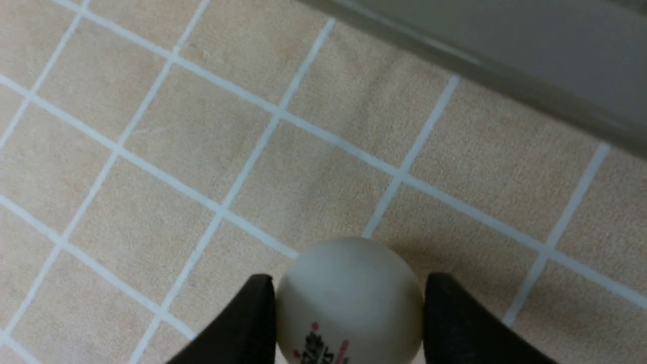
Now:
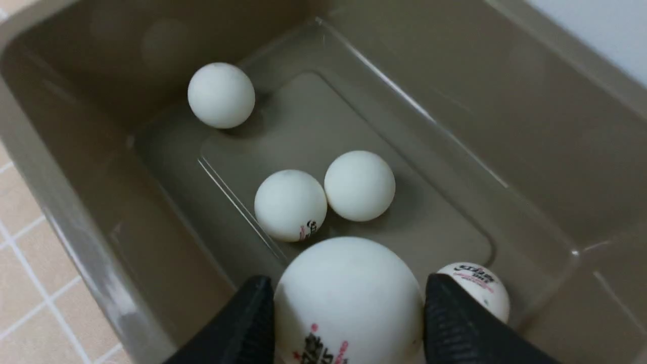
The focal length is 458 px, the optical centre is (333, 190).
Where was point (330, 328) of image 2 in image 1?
moved
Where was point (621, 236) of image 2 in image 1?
out of view
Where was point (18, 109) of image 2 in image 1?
out of view
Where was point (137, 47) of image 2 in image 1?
out of view
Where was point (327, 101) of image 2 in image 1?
out of view
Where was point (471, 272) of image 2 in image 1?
out of view
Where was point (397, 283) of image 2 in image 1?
moved
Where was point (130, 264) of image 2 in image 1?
out of view
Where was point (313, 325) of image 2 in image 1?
moved
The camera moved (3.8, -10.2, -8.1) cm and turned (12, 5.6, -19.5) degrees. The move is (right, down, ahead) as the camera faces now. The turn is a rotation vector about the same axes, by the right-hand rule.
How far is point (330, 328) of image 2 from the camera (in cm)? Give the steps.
Match in image 1: it moved, so can't triangulate
Depth by eye ≈ 10.1 cm
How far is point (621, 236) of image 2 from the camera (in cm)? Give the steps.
Match in image 1: out of view, so can't triangulate
Depth by eye ≈ 23.4 cm
